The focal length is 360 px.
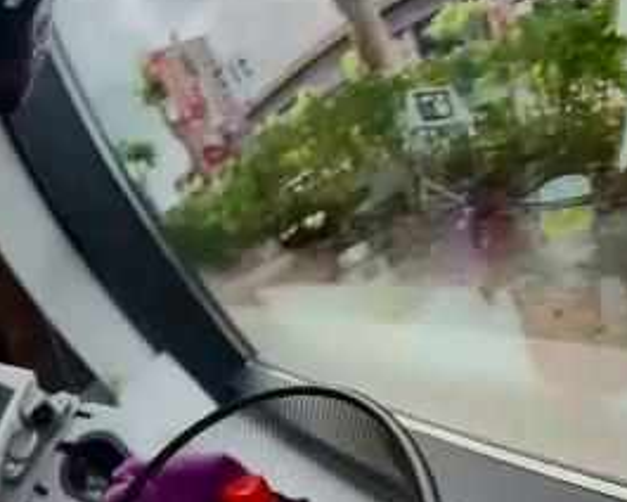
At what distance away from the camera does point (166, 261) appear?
72.1 centimetres

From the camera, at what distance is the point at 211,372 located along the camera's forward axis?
741mm

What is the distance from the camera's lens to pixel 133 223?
27.55 inches

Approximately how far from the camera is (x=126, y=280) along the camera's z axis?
68.8 centimetres

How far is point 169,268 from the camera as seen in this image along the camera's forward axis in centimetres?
72.1
